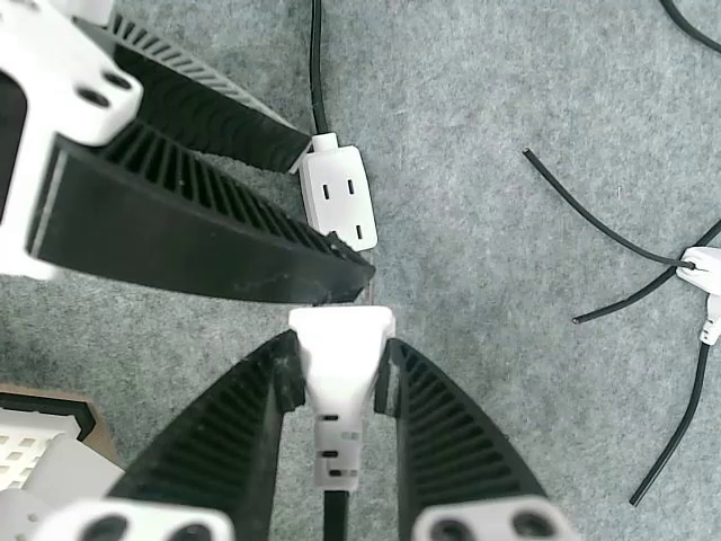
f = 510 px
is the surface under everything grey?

yes, it's grey

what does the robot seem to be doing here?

handling electrical cords and connectors

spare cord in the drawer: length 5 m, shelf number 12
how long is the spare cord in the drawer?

5 m

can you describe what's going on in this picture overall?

black ribbed gripper fingers reach in from the left and the bottom over a grey, felt-like surface. the lower pair is around a white electrical connector, and a white outlet block on a black cord lies near the top. more black cables with white ends are on the right, and part of a white object with a grid of holes shows at the lower left.

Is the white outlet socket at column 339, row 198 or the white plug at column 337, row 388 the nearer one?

the white plug

